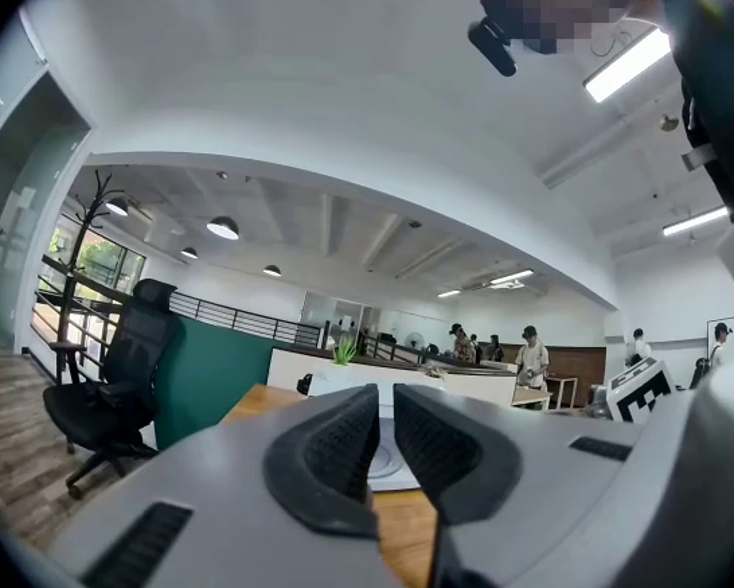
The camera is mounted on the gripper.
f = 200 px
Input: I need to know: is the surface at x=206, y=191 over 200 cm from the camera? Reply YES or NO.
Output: YES
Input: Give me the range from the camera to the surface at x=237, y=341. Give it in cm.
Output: About 102.1 cm
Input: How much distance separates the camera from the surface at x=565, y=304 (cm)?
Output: About 346.9 cm
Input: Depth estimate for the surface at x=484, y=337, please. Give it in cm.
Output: About 494.3 cm
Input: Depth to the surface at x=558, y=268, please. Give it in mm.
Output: About 1753 mm
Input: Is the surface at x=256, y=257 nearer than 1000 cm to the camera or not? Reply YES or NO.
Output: YES
